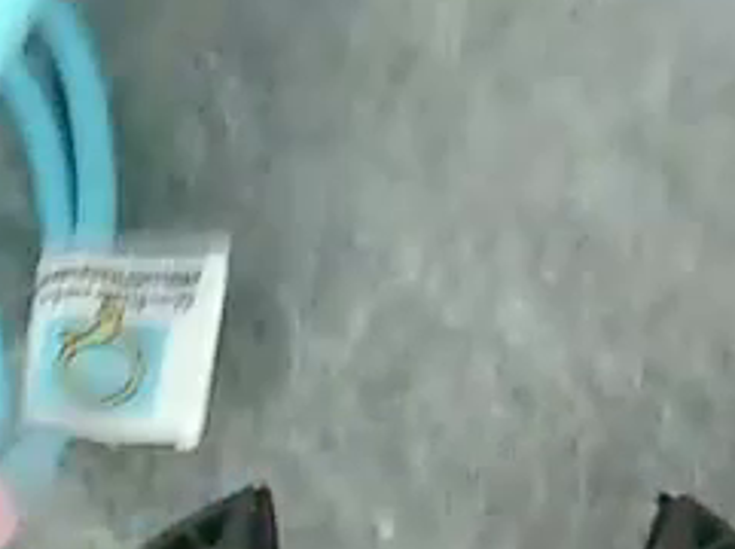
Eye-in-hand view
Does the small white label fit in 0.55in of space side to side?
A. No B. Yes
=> A
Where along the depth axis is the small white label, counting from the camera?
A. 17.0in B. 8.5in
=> B
